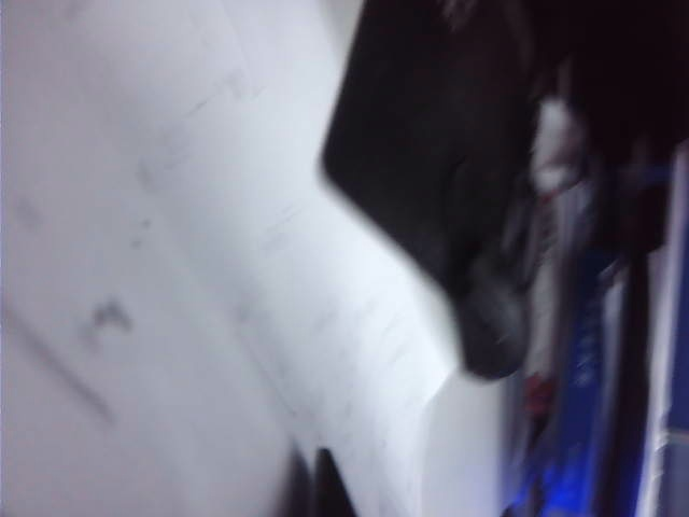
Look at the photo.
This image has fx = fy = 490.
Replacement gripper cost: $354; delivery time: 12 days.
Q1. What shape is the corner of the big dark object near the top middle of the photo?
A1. It is rounded.

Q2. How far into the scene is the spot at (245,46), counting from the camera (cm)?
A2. Approximately 15.2 centimetres

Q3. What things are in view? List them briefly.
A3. A pale marked surface, a dark object with a rounded corner, blurry blue and white items, a dark tip at the bottom edge

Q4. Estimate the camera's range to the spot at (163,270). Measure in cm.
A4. Approximately 12.8 centimetres

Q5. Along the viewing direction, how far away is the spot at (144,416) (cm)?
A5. Approximately 12.5 centimetres

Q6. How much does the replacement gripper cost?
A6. $354

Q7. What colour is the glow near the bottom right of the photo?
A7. Bright blue

